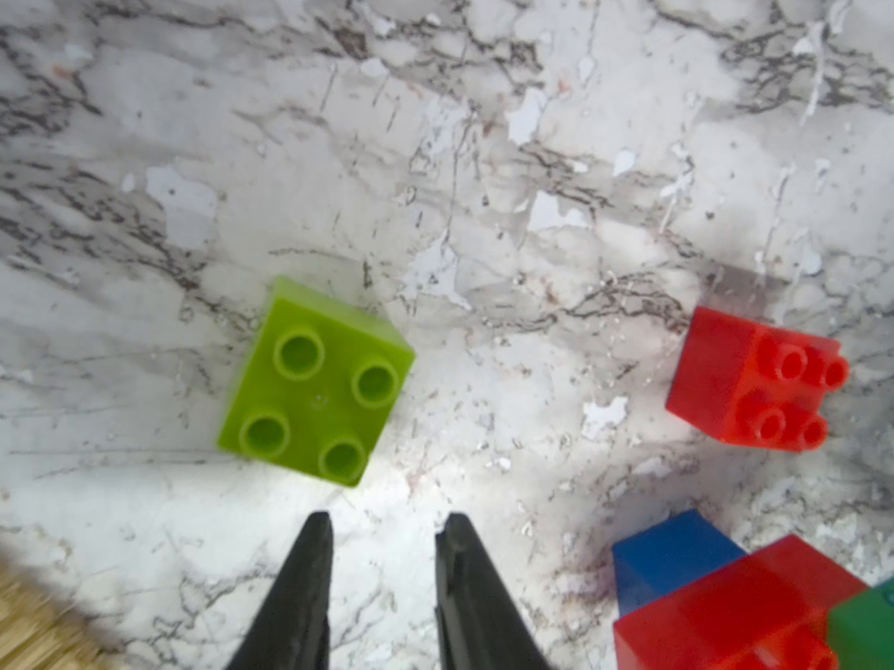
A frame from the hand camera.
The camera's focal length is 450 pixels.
The horizontal and vertical correction to target the blue brick at (682, 548) is 9.1 centimeters to the right and 4.3 centimeters down.
The horizontal and vertical correction to target the green brick at (319, 386) is 1.2 centimeters to the left and 3.0 centimeters up.
The gripper's remaining advance to be level with the blue brick at (682, 548) is 2.5 centimeters.
Only counting the approach direction, the green brick at (319, 386) is forward of the fingertip plane by 0.8 centimeters.
